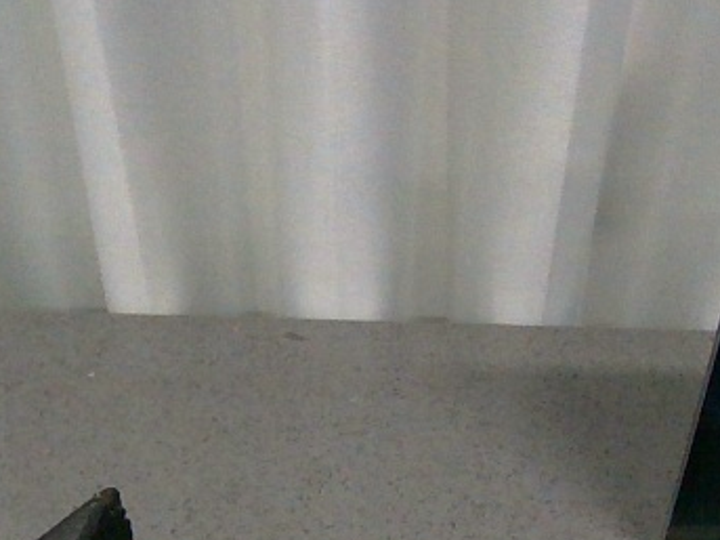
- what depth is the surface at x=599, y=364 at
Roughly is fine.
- Somewhere near 59 cm.
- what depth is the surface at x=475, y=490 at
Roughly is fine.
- Somewhere near 47 cm.
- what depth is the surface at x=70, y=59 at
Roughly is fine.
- Somewhere near 56 cm.
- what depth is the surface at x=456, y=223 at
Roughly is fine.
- Somewhere near 62 cm.
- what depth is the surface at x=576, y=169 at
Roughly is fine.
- Somewhere near 57 cm.
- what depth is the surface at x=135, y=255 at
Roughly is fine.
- Somewhere near 62 cm.
